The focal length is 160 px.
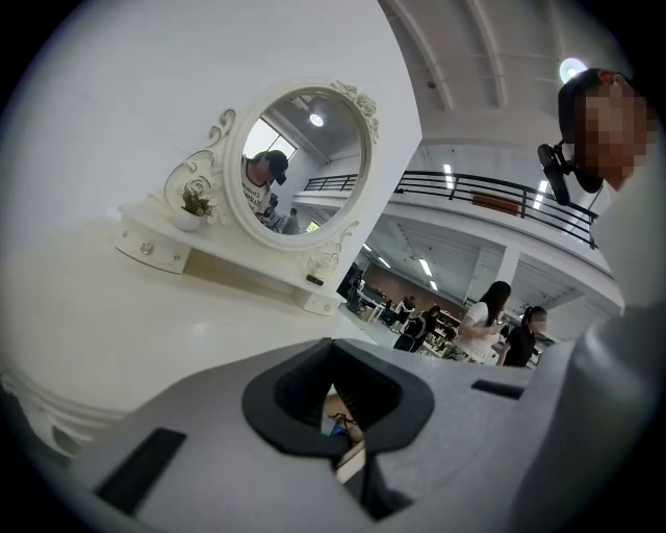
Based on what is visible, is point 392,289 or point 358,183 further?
point 392,289

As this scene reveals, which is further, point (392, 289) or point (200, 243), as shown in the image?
point (392, 289)

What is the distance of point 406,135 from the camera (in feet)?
2.24

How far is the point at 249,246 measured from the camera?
446mm

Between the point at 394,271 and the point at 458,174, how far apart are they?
3.44 metres

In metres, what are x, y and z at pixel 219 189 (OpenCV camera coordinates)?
(-0.296, -0.193, 0.331)

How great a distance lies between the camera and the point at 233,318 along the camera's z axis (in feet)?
0.90

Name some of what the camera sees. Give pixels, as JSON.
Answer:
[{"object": "tabletop", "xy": [125, 313]}, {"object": "oval mirror", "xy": [301, 161]}]

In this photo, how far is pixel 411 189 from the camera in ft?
9.92

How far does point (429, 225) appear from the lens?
2453mm

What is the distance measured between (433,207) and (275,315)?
296.8 centimetres

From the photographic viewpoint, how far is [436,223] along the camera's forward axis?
2285 millimetres

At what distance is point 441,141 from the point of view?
2.73m

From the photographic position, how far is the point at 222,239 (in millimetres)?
390

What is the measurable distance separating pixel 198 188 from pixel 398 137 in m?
0.88

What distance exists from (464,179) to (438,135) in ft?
4.76

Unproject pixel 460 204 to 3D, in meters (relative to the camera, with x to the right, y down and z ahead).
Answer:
(2.096, -0.974, 2.046)

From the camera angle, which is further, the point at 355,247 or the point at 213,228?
the point at 355,247
